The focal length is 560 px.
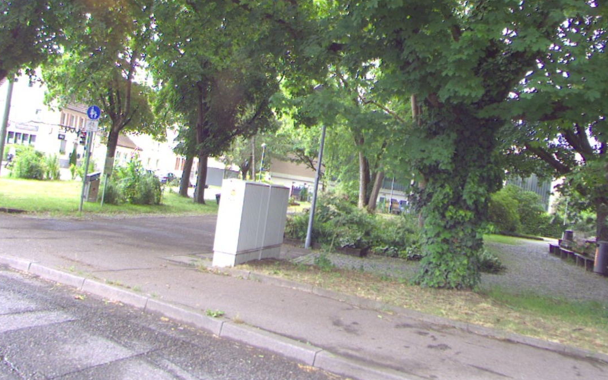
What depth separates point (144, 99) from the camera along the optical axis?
103ft

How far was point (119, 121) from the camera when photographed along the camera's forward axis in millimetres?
30489

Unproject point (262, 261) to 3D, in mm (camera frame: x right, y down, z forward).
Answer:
(-693, 1145, 9381)

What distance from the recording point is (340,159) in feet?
151

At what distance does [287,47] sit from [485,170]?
395cm

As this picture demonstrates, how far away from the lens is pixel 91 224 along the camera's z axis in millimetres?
13201

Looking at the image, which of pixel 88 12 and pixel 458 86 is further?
pixel 88 12

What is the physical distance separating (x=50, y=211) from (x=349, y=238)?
26.0 feet

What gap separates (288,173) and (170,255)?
6315cm

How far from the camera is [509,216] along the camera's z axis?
40349mm

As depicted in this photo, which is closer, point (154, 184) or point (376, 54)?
point (376, 54)

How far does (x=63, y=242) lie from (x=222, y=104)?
16.5 metres

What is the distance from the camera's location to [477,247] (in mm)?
8903

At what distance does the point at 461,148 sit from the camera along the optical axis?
8671 mm

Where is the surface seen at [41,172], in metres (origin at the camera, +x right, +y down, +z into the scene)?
(-14.23, -0.89, 30.19)

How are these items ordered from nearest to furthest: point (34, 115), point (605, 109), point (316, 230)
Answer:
1. point (605, 109)
2. point (316, 230)
3. point (34, 115)

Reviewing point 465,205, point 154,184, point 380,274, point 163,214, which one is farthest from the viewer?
point 154,184

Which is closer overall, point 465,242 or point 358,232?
point 465,242

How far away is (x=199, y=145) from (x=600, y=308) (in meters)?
20.3

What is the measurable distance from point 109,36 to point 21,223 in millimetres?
4482

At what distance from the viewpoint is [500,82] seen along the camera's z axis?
8.43 meters

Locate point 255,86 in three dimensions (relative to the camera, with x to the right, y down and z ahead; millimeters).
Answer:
(-2099, -4312, 23993)

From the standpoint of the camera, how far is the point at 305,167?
7231 centimetres
